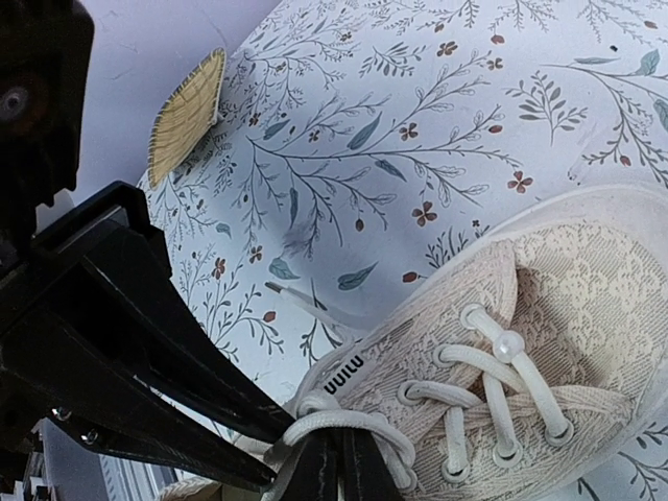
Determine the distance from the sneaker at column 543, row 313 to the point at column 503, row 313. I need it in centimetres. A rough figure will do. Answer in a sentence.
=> It comes to 2 cm.
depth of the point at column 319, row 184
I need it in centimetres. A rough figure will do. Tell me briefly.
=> Close to 25 cm.
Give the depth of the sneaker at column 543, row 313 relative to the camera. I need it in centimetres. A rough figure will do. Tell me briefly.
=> 11 cm, roughly.
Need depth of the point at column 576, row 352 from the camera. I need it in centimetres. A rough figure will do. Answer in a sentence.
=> I'd estimate 9 cm.
